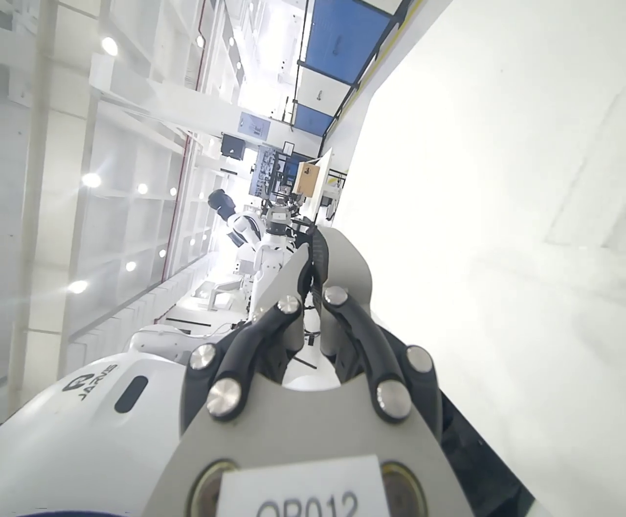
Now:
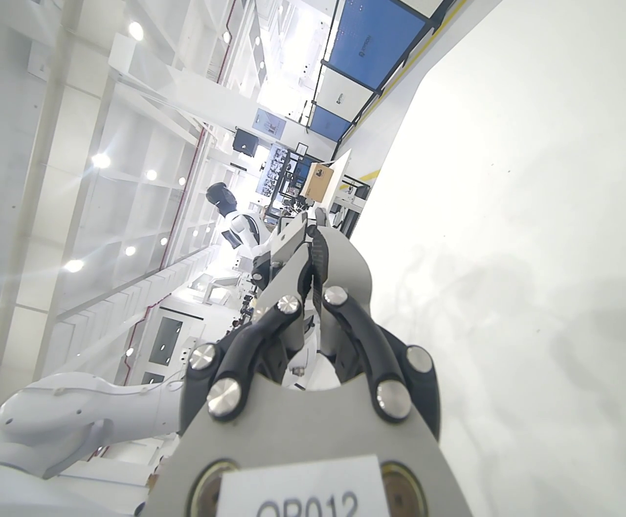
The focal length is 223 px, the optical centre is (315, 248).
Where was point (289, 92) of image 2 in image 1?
[269, 90]
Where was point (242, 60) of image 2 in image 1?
[219, 63]
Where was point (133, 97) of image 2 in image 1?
[117, 114]
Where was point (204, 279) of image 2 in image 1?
[206, 287]
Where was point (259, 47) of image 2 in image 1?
[234, 48]
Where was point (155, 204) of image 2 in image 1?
[149, 216]
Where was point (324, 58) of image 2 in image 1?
[300, 57]
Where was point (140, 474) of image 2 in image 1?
hidden
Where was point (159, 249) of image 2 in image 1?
[158, 262]
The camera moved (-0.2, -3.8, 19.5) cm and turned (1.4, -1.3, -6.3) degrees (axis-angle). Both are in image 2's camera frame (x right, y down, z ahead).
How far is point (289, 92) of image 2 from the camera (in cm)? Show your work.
Same point in image 1: (269, 90)
Lens distortion: small
Without the rotation = (269, 90) rotated by (-1.4, 1.3, 6.3) degrees = (292, 95)
Shift in x = 292 − 289 = 3 px, too small to triangulate
Estimated depth ≈ 505.6 cm
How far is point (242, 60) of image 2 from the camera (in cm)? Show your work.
Same point in image 1: (219, 63)
Lens distortion: small
Without the rotation = (219, 63) rotated by (-1.4, 1.3, 6.3) degrees = (247, 65)
Shift in x = 247 − 242 = 5 px, too small to triangulate
Estimated depth ≈ 477.1 cm
